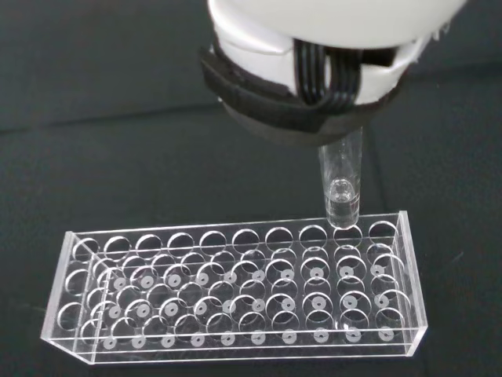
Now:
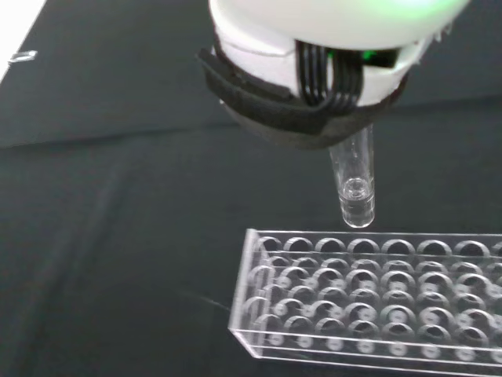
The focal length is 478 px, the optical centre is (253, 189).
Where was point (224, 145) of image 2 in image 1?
[66, 146]
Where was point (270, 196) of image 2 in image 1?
[111, 196]
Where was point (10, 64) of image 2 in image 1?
out of view
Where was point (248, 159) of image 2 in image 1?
[90, 158]
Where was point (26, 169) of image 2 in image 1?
out of view
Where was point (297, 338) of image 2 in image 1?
[131, 339]
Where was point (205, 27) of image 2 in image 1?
[50, 23]
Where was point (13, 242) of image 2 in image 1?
out of view
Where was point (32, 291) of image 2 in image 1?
out of view
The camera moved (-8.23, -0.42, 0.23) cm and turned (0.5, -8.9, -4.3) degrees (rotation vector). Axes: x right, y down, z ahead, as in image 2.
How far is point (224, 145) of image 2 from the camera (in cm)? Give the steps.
In image 1: (66, 146)
Lens distortion: small
With the camera's turn undone = (66, 146) rotated by (-0.5, 8.9, 4.3) degrees = (151, 142)
Shift in x = 151 − 224 = -73 px
Pixels from centre = 151 − 253 = -102 px
Depth = (focal length × move right − pixels from centre × move ahead) ÷ shift = (478 × (-8.23) − (-102) × 0.23) ÷ (-73) = (-3933.94 − (-23.46)) ÷ (-73) = -3910.48 ÷ (-73) = 53.6 cm
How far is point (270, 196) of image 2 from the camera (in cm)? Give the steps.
In image 1: (111, 196)
Lens distortion: small
With the camera's turn undone = (111, 196) rotated by (-0.5, 8.9, 4.3) degrees = (188, 192)
Shift in x = 188 − 270 = -82 px
Pixels from centre = 188 − 253 = -65 px
Depth = (focal length × move right − pixels from centre × move ahead) ÷ shift = (478 × (-8.23) − (-65) × 0.23) ÷ (-82) = (-3933.94 − (-14.95)) ÷ (-82) = -3918.99 ÷ (-82) = 47.8 cm
